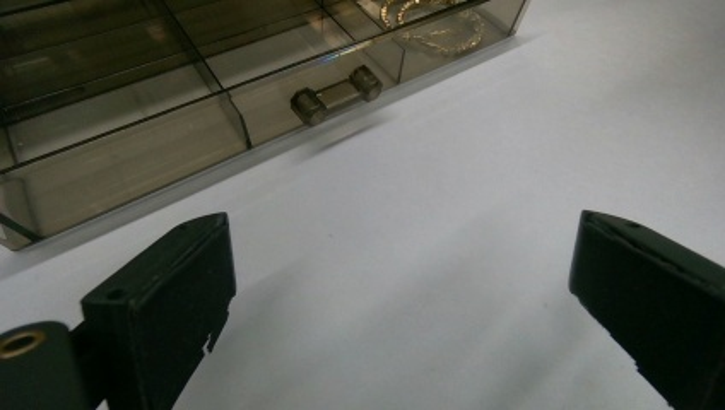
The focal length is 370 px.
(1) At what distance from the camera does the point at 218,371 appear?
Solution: roughly 10.4 cm
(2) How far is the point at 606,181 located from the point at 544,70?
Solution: roughly 6.8 cm
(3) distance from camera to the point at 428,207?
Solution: roughly 13.7 cm
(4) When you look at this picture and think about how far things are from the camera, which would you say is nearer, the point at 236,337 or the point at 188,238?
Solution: the point at 188,238
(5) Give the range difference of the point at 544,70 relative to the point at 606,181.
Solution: roughly 3.6 cm
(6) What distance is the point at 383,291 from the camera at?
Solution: roughly 11.9 cm
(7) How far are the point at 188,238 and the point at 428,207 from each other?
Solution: roughly 8.7 cm
